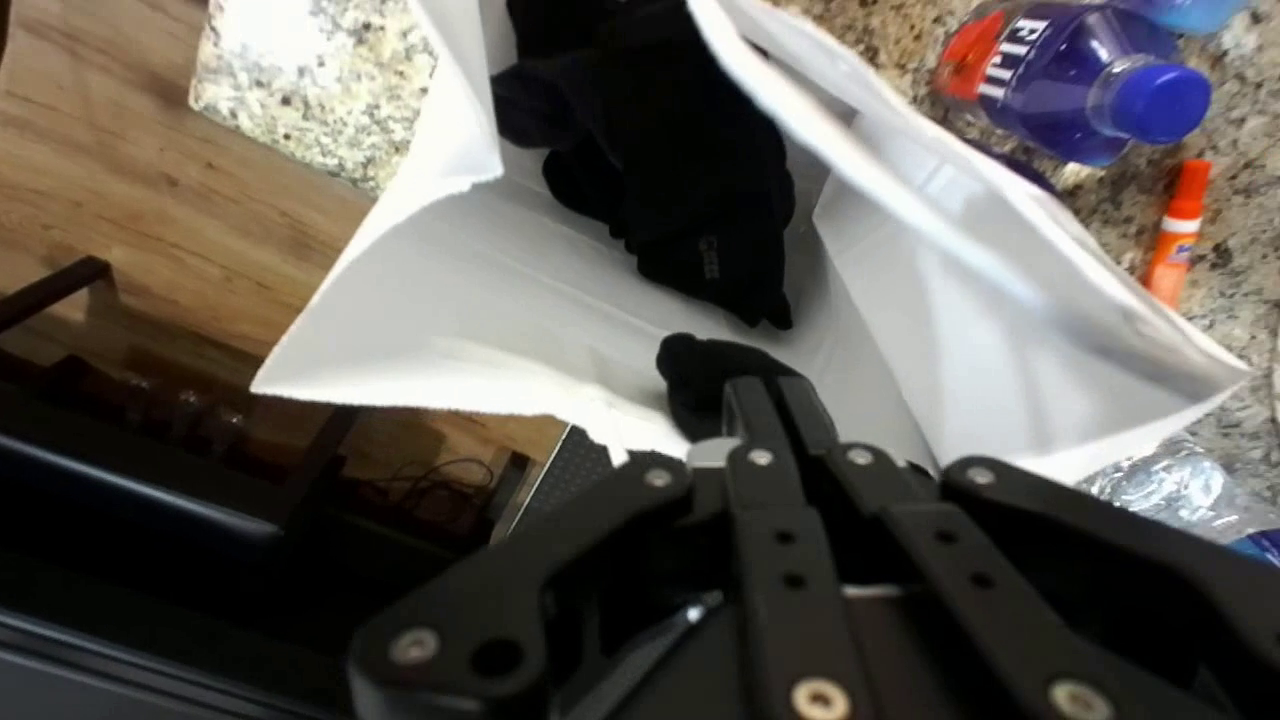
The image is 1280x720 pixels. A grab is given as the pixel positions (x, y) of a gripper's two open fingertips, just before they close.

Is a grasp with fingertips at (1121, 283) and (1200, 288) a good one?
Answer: No

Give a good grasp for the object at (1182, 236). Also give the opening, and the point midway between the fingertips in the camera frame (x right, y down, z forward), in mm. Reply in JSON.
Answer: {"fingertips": [[1140, 224], [1206, 209]], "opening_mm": 32, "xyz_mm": [271, -74, 376]}

